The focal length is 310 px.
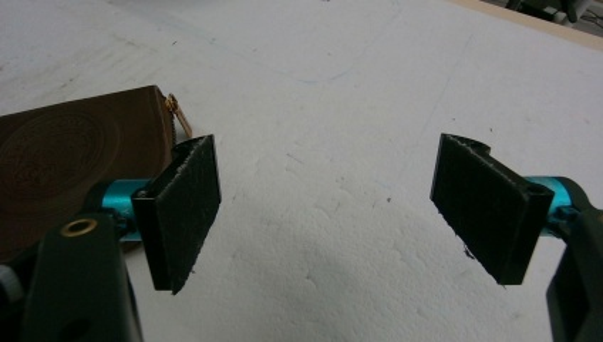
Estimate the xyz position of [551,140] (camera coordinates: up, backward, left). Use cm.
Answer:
(2.1, -20.9, -17.1)

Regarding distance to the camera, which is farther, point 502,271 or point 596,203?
point 596,203

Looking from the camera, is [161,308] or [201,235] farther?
[161,308]

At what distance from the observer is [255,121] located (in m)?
0.205

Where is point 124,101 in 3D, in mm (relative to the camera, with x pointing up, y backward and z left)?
(35, -157, 90)

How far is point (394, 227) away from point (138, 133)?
0.138 m

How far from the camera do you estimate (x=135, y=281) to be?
143 millimetres

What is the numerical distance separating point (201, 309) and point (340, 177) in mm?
100

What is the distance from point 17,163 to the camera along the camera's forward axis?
13.8 centimetres

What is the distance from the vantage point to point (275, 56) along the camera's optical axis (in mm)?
249

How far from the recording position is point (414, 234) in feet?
0.536

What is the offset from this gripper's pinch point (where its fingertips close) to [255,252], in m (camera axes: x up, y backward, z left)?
(-0.034, -0.041, 0.032)

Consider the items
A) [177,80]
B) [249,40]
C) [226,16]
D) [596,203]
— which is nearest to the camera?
[596,203]

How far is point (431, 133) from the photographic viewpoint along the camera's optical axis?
207 millimetres

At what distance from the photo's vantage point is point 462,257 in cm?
15.7

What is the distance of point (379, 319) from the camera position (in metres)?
0.138

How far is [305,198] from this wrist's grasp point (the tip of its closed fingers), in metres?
0.062

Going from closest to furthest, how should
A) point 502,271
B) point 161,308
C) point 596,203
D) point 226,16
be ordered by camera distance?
point 502,271
point 161,308
point 596,203
point 226,16

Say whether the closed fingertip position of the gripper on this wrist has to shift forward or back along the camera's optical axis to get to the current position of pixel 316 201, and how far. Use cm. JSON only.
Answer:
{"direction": "forward", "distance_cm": 6.0}

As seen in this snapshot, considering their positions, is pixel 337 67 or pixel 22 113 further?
pixel 337 67

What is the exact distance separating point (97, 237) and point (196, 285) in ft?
0.292

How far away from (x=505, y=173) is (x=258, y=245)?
11.3cm

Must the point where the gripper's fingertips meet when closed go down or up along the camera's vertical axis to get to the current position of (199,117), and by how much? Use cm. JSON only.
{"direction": "up", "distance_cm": 4.2}

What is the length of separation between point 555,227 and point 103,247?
0.342 feet

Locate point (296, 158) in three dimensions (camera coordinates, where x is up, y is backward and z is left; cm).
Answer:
(0.7, -18.9, 0.3)

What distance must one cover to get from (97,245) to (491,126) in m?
0.236

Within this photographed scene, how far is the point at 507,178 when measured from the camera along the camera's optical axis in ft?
0.253
